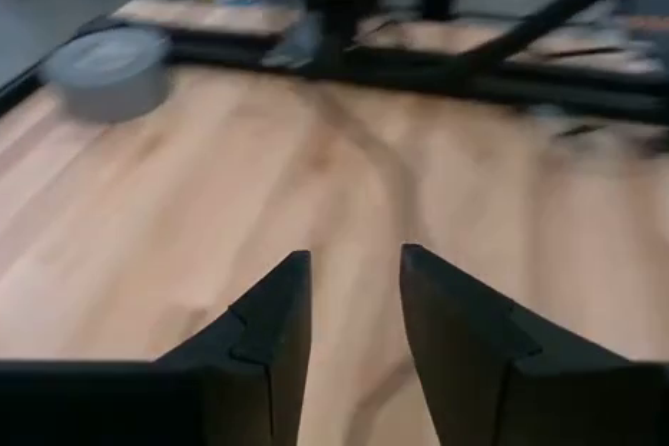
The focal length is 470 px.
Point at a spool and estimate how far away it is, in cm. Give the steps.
Position in the image: (105, 72)
Endpoints: (43, 75), (168, 75)
Size in the image = 168 − 43 = 125 px
Actual size ≈ 13.3 cm
Depth = focal length × actual size ÷ size in the image = 470 × 13.3 ÷ 125 = 50.0 cm
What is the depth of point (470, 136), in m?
0.48
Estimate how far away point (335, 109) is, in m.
0.52
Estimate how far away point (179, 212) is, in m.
0.42
